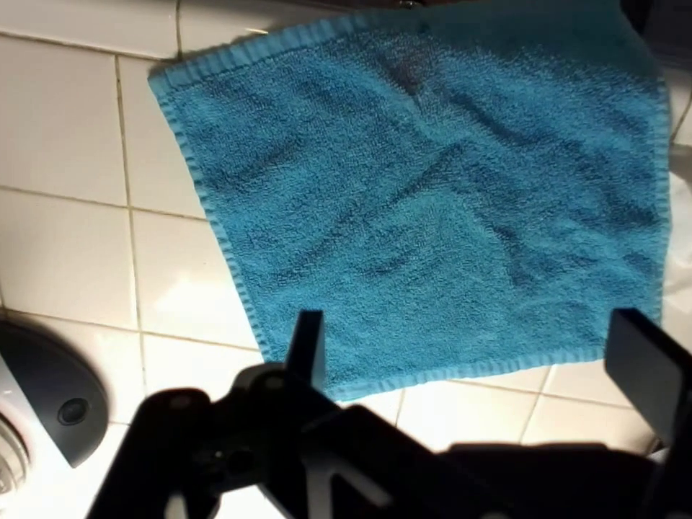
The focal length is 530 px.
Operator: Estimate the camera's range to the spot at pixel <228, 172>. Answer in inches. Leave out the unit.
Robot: 14.4
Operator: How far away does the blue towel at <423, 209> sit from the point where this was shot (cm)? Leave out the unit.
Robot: 36.3
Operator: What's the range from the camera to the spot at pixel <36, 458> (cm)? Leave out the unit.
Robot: 45.9
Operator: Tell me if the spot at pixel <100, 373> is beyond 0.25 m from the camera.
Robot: yes
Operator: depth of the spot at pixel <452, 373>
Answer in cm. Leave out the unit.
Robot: 41.6
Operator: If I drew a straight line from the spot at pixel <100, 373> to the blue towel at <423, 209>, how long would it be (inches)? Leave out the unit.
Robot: 12.6
